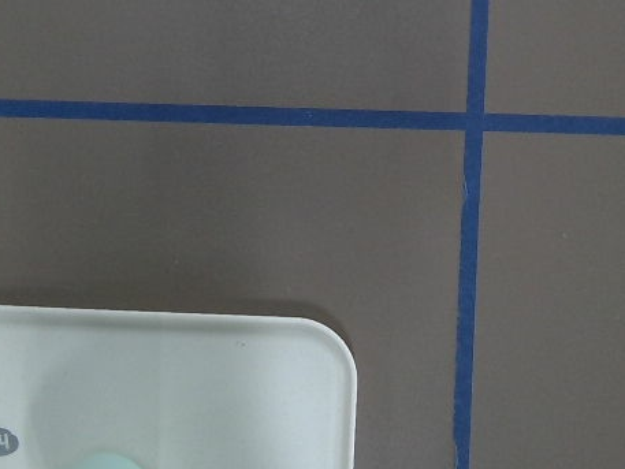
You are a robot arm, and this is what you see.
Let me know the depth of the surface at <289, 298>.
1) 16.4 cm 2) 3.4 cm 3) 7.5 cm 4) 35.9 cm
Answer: 4
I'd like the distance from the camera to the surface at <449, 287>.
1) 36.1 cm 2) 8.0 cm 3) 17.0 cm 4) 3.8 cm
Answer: 1
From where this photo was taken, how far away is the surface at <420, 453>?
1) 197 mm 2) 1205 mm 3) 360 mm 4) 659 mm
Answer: 3
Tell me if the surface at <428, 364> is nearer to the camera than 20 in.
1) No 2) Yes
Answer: 2
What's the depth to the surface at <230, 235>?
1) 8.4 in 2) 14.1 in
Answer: 2
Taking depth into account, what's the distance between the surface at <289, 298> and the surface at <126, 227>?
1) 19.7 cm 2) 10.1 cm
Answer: 2
